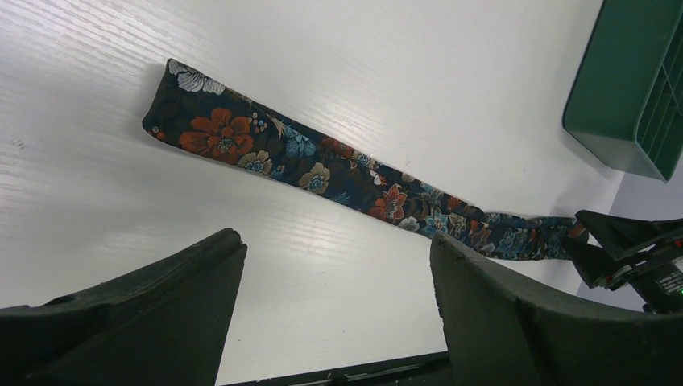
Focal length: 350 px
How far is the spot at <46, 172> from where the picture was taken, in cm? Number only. 15.2
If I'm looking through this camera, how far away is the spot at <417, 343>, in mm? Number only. 387
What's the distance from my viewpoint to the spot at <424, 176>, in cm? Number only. 31.5
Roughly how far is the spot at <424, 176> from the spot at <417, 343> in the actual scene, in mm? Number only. 195
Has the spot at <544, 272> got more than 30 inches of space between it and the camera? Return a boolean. false
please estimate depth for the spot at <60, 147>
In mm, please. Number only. 152
